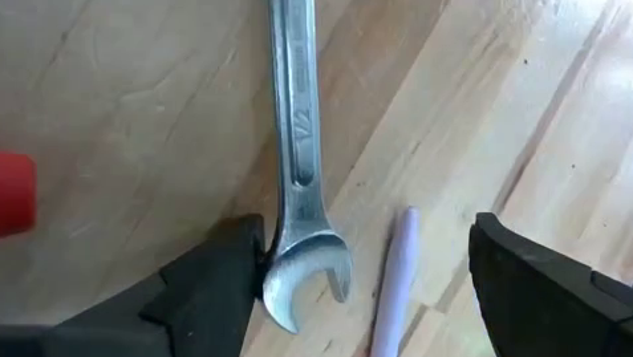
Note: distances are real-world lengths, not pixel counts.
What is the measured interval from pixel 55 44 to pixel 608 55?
21.4 centimetres

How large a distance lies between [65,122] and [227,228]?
4.2 cm

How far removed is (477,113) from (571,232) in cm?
12.4

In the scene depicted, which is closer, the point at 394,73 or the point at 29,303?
the point at 29,303

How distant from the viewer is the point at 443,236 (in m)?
0.16

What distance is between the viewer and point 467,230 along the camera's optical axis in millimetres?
165

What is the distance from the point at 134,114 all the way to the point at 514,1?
12.4 centimetres

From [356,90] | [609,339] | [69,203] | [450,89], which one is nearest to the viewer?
[609,339]

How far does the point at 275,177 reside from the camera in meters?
0.11

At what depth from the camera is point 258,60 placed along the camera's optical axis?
9.4 cm

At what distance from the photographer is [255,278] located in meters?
0.10

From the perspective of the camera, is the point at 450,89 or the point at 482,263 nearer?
the point at 482,263

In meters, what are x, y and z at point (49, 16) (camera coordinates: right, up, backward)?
(-0.044, 0.027, -0.071)

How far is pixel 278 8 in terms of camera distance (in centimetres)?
8.9

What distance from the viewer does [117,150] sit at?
3.30 inches

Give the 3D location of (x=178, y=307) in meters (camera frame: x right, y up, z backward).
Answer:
(-0.020, -0.019, -0.064)

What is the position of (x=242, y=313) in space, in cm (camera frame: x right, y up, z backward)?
(-1.6, -2.9, -9.3)

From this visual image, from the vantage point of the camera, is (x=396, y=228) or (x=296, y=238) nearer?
(x=296, y=238)

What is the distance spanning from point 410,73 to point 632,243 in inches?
10.62

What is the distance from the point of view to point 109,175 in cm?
8.4

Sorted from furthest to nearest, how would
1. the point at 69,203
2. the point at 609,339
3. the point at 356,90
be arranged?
the point at 356,90
the point at 69,203
the point at 609,339

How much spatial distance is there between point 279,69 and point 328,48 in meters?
0.02

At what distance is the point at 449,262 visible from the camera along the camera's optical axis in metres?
0.17
